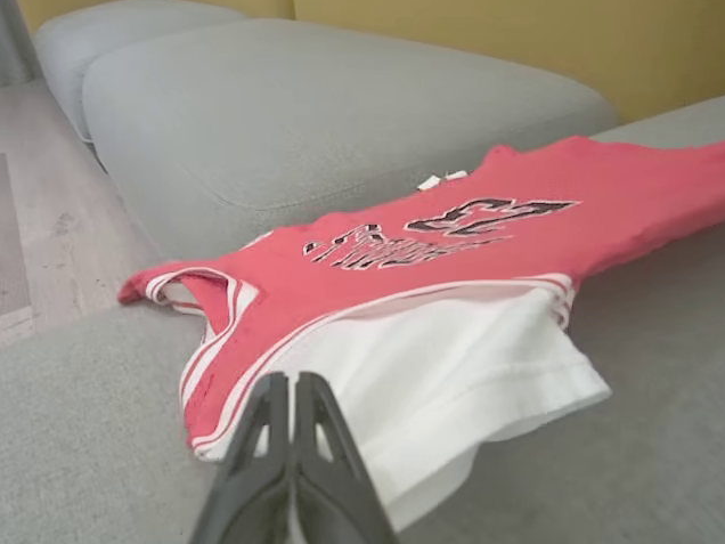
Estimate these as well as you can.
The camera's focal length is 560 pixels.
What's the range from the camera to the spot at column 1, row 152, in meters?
Roughly 1.942 m from the viewpoint.
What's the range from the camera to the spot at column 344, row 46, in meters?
Roughly 1.035 m from the viewpoint.
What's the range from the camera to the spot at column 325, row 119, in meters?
Roughly 0.704 m from the viewpoint.
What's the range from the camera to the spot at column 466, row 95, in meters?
Roughly 0.746 m from the viewpoint.
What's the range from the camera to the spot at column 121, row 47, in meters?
Roughly 1.381 m from the viewpoint.
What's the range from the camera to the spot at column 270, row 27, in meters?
Roughly 1.280 m from the viewpoint.
